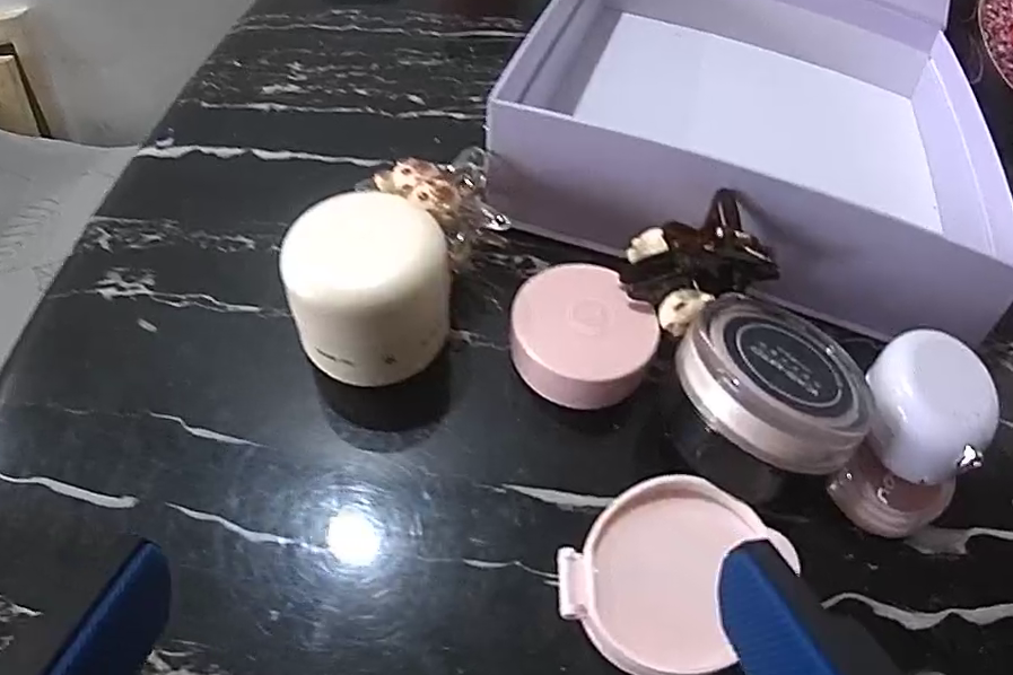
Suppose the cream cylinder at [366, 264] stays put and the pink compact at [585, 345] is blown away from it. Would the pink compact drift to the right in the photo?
yes
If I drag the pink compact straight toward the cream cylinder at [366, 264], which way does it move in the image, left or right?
left
